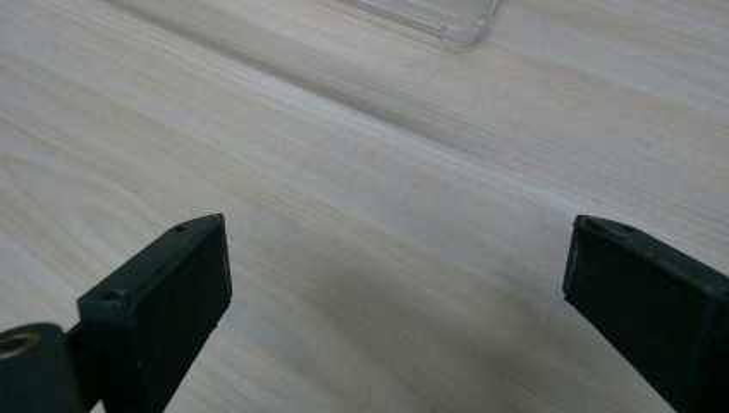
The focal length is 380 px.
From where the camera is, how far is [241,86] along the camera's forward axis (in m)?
0.151

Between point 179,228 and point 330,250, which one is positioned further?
point 330,250

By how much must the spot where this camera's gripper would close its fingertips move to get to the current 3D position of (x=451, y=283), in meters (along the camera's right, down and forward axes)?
(0.019, 0.018, 0.007)

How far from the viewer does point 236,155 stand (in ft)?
0.469

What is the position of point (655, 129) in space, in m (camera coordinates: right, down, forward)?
(0.096, -0.025, 0.122)

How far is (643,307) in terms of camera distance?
7.1 centimetres

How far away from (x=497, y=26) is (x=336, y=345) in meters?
0.129

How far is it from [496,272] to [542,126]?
53 mm

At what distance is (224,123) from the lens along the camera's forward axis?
14.8cm

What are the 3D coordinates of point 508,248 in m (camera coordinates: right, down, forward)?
(0.046, 0.014, 0.120)

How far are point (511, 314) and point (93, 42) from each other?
0.208 meters

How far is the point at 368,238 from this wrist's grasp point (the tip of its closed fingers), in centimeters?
1.7

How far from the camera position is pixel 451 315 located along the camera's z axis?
0.384 feet

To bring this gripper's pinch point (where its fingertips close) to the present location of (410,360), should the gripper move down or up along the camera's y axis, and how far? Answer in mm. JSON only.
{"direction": "down", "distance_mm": 41}

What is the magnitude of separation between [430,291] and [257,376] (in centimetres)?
6.3

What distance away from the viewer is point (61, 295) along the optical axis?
0.456ft

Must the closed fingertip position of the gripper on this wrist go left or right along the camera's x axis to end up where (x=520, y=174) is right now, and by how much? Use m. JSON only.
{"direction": "right", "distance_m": 0.044}

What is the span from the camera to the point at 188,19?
0.164 meters

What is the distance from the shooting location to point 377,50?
14.6cm

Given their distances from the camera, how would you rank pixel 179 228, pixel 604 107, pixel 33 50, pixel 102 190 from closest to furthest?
pixel 179 228 → pixel 604 107 → pixel 102 190 → pixel 33 50

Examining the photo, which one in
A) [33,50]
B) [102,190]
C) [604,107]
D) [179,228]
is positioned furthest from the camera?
[33,50]

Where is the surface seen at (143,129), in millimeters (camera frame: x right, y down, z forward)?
(-90, -31, 153)

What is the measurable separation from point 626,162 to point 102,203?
19.1 centimetres

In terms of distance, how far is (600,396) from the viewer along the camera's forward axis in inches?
4.16

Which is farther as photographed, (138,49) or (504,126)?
(138,49)

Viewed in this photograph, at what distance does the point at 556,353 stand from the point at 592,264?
1.62 inches

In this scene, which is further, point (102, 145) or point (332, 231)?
point (102, 145)
